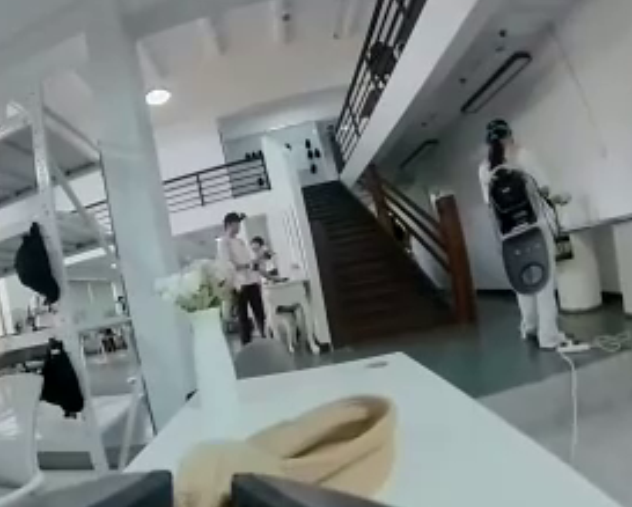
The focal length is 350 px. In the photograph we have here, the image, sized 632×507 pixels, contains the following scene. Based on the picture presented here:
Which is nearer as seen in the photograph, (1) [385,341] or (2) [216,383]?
(2) [216,383]

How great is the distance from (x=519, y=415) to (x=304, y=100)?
6.488 metres

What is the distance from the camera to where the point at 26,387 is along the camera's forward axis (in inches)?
32.10

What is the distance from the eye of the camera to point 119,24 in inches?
60.32

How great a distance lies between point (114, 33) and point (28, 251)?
1346 mm

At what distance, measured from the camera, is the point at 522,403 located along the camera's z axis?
1.761 m

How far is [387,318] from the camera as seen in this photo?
387.3 centimetres

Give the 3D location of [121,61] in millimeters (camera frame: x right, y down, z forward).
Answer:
(-914, -1028, 1509)

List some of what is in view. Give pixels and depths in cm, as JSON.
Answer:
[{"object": "white table", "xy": [471, 466], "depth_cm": 38.7}]

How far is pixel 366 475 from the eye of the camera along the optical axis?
35.0cm

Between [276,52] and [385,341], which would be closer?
[385,341]

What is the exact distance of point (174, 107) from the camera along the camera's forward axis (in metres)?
6.350

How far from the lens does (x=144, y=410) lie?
1.379 metres

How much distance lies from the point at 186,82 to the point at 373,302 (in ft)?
18.082

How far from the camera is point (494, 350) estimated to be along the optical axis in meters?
2.527

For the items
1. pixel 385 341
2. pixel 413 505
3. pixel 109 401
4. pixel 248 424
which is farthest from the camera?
pixel 385 341

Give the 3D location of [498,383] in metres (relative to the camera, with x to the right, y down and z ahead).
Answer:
(1.081, 0.696, 1.936)

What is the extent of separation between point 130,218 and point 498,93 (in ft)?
12.498
